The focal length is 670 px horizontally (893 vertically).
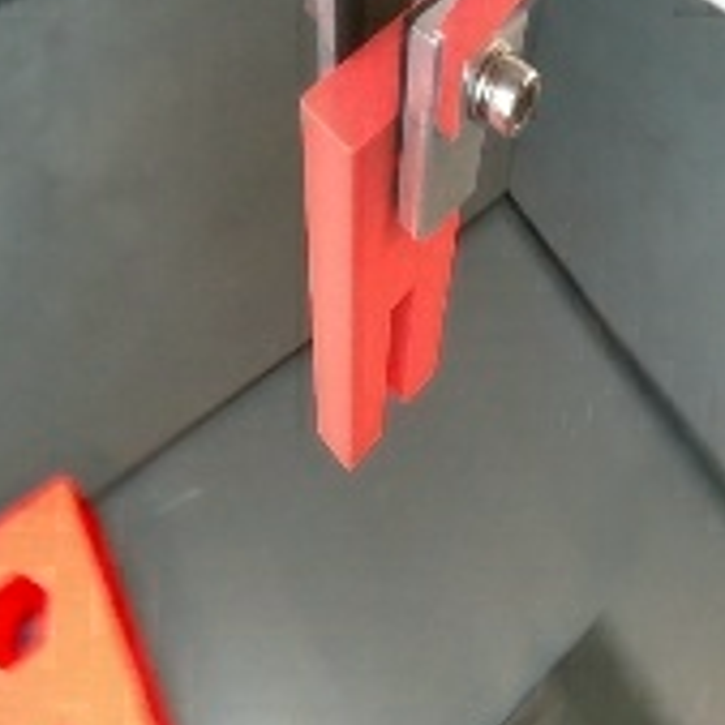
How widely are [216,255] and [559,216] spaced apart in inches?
9.42

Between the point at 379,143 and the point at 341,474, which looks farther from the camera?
the point at 341,474

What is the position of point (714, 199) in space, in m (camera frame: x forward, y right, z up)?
(0.413, 0.218, 0.076)

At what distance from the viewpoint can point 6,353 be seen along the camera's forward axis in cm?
36.8

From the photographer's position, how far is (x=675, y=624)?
392 millimetres

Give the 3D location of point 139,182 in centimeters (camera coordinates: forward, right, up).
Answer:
(38.1, -12.9, 7.8)

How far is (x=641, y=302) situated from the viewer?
44.2cm

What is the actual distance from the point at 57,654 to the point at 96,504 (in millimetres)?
90

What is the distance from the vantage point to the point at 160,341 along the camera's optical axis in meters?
0.41

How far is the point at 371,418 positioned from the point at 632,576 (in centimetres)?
27.1

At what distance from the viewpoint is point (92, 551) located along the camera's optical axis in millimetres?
353

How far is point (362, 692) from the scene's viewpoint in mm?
377

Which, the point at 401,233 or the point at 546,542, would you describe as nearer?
the point at 401,233

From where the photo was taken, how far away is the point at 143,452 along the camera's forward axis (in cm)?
41.4

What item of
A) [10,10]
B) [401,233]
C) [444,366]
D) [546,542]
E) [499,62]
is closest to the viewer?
[499,62]

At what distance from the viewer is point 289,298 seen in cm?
43.6

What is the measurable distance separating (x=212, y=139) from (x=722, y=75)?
0.31m

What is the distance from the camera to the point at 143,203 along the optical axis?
1.262ft

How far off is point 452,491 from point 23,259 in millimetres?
268

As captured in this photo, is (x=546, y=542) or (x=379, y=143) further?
(x=546, y=542)

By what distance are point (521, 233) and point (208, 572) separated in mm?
279

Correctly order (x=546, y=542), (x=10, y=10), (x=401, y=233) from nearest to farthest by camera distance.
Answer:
(x=401, y=233)
(x=10, y=10)
(x=546, y=542)

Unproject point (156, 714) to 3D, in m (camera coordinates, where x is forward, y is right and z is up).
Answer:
(0.340, -0.102, -0.131)
